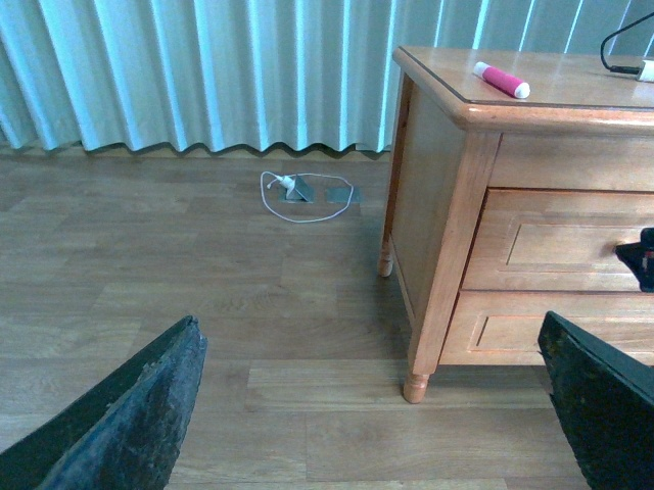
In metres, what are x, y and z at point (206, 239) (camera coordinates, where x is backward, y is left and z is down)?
(-1.110, 0.326, -0.031)

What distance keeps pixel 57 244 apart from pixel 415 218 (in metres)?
0.950

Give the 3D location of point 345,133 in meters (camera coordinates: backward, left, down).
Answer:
(-1.574, -0.074, -0.454)

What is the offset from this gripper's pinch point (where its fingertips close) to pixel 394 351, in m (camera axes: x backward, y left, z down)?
(-0.700, -0.124, 0.180)

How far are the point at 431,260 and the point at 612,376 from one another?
17.98 inches

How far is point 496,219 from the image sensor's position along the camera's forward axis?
1.554 feet

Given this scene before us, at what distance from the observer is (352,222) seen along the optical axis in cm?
121.7

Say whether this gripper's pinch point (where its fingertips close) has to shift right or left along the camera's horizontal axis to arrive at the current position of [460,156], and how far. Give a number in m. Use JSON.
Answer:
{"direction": "right", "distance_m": 0.131}

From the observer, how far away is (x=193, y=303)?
2.954 ft

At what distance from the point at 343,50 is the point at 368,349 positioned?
3.432 ft

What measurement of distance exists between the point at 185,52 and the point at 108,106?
36.7cm

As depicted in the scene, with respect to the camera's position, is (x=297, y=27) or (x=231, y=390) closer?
(x=231, y=390)

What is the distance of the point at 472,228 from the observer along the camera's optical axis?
0.477 metres

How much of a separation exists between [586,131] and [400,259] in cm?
42.9

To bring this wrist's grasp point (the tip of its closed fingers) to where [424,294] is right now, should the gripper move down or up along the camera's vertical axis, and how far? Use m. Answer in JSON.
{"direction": "down", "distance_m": 0.043}

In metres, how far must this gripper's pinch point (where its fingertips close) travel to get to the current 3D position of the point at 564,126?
0.401

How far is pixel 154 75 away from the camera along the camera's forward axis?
1417mm

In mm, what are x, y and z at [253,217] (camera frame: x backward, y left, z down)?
(-1214, 217, -97)

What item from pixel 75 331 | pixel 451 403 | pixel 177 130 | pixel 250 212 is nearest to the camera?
pixel 451 403

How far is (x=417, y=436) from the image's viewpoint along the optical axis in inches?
25.61

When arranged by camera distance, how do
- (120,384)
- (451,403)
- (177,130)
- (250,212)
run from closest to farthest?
(120,384) < (451,403) < (250,212) < (177,130)

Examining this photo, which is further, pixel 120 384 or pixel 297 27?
pixel 297 27

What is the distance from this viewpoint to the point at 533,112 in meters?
0.396

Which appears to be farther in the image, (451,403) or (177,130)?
(177,130)

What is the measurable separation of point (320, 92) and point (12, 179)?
3.641ft

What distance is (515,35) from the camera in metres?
1.374

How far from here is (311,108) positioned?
1.531 metres
